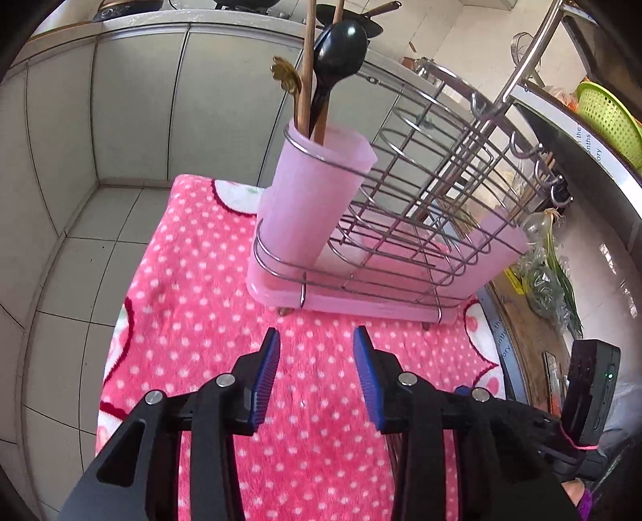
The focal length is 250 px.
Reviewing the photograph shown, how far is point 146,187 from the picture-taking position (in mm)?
870

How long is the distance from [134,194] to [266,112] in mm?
672

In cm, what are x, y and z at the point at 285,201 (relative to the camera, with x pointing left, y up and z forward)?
(2.2, 4.8, 16.3)

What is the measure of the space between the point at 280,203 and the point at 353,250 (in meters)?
0.134

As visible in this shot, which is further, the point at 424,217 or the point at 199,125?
the point at 199,125

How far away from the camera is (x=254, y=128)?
782 millimetres

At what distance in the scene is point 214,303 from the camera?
0.722ft

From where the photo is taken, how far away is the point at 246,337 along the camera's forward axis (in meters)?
0.214

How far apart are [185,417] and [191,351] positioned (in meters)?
0.141

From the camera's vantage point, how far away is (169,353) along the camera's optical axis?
0.569 ft

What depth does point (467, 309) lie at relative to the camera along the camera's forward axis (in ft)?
1.172

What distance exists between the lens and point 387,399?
2.77 inches

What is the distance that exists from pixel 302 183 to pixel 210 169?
927 mm

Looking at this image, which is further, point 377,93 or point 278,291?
point 377,93

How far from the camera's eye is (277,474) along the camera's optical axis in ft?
0.483

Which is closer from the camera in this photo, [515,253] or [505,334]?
[515,253]

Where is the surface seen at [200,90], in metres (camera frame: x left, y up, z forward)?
(0.400, 0.619, 0.602)
